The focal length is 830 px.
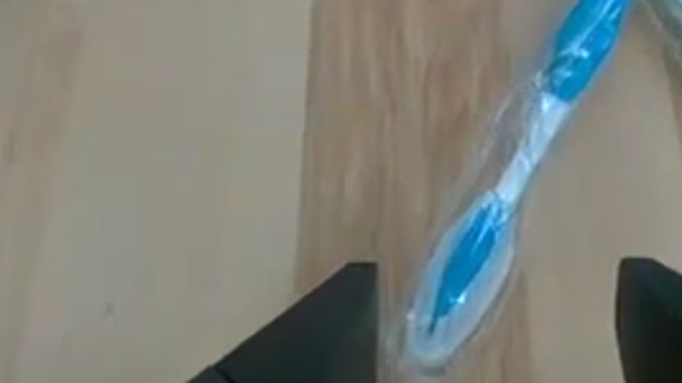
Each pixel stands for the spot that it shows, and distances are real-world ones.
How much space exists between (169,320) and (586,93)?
105mm

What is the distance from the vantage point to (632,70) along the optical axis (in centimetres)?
19.4

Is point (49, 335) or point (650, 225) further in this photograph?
point (650, 225)

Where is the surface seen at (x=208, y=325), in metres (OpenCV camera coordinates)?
(-0.022, 0.023, 0.145)

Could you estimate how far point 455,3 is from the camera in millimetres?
188

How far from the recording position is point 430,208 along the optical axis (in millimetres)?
165

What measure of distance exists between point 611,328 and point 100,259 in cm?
9.8

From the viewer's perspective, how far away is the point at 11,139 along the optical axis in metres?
0.150

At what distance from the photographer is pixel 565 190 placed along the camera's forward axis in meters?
0.175

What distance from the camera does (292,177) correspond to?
16.0cm

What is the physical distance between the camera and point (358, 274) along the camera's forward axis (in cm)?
10.1

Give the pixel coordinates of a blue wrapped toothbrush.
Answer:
[568,62]

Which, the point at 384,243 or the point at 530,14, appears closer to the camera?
the point at 384,243

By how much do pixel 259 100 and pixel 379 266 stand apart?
40 millimetres

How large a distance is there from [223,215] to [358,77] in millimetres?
42

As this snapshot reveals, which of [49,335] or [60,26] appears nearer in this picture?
[49,335]

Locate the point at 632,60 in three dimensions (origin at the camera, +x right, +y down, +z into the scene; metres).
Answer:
(0.072, -0.032, 0.195)

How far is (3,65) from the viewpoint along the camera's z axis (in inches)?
6.09
